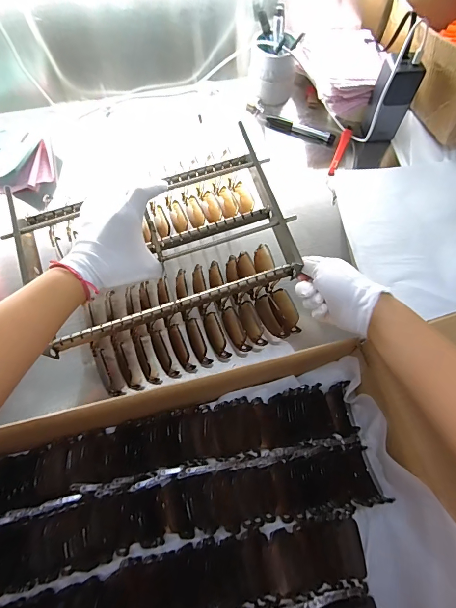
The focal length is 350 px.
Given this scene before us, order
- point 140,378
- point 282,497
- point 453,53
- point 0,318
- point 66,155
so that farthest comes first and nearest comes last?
point 66,155, point 453,53, point 140,378, point 282,497, point 0,318

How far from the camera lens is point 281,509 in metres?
0.414

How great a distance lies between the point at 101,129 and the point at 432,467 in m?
0.732

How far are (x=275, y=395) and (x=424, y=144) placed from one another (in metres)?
0.540

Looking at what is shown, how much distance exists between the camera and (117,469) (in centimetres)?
43.2

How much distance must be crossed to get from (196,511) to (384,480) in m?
0.229

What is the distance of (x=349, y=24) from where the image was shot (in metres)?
0.710

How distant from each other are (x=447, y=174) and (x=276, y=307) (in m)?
0.416

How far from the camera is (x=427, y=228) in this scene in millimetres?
557

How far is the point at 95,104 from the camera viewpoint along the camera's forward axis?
672 millimetres

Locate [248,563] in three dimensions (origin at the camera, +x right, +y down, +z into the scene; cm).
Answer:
(2.3, 28.9, 38.3)

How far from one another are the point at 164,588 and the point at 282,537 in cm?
14.3

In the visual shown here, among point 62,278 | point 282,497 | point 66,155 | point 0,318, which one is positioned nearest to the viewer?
point 0,318

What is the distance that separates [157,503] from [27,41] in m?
0.829

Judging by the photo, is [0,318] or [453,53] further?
[453,53]

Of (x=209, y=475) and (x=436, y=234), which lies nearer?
(x=209, y=475)

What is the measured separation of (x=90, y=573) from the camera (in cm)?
39.0

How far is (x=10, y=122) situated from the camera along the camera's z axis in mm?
630

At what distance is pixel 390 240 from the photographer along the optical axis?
0.553 metres

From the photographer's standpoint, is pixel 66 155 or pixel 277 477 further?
pixel 66 155

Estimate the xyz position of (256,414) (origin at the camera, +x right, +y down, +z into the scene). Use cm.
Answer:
(3.8, 14.3, 44.7)

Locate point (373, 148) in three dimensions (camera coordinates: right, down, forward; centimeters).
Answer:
(27.8, -29.5, 66.2)

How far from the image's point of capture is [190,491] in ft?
1.396
